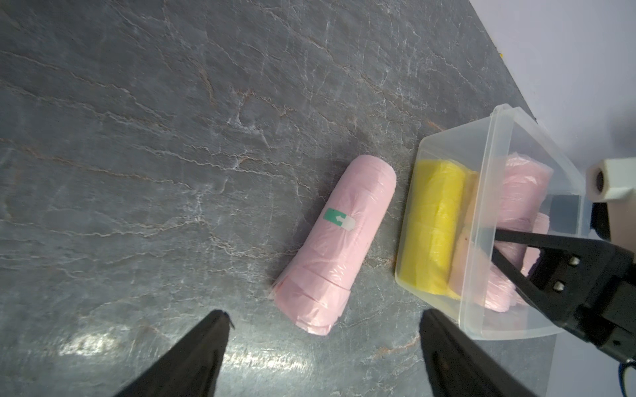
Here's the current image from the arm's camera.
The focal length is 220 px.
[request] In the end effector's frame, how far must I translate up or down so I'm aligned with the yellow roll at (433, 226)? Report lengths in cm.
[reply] down by 4.3 centimetres
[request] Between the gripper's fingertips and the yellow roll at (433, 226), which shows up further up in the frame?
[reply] the yellow roll at (433, 226)
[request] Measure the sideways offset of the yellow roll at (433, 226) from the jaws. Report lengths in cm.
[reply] right by 11.8 centimetres
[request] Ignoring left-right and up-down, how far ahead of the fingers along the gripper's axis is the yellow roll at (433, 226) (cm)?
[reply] roughly 13.0 centimetres
